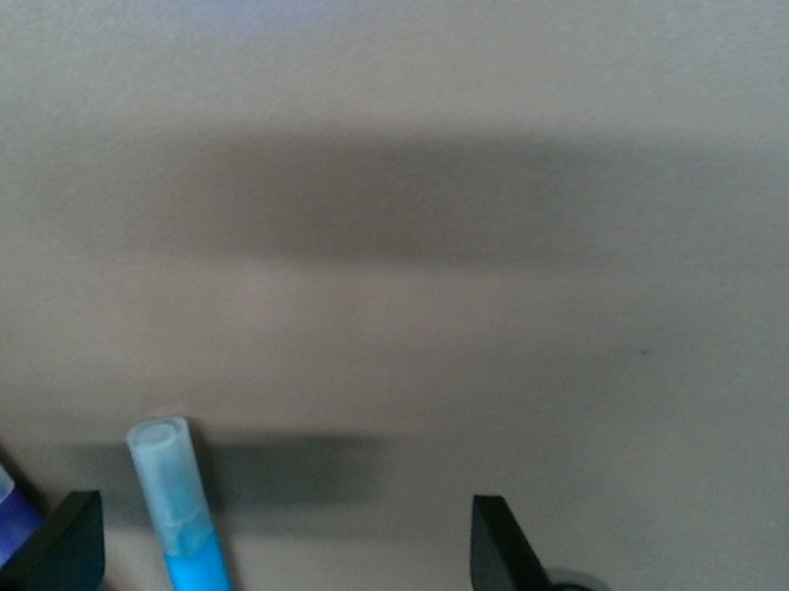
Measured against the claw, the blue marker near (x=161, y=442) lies left.
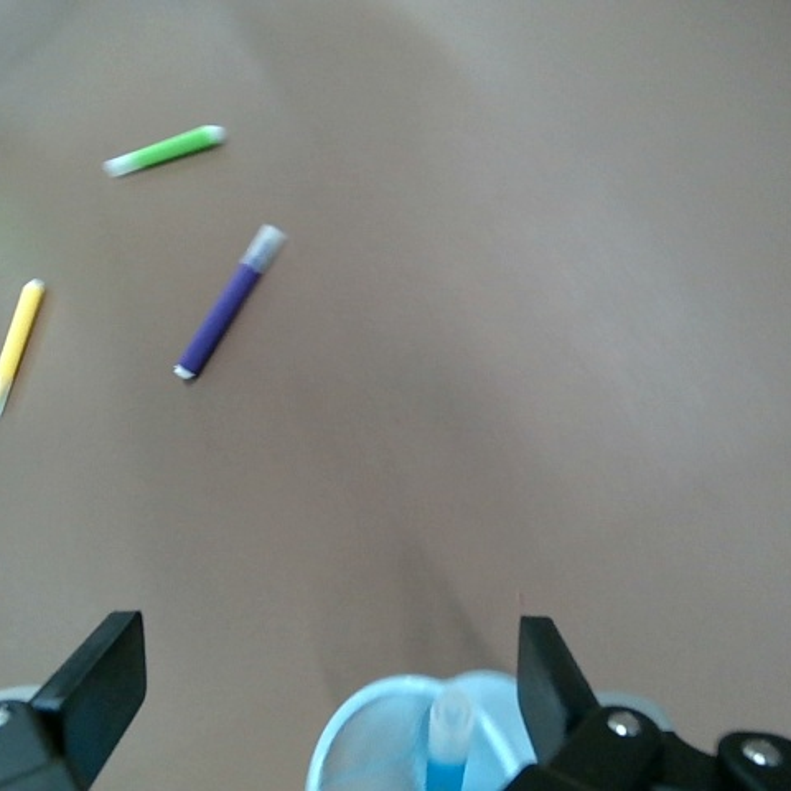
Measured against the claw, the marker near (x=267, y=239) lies left.
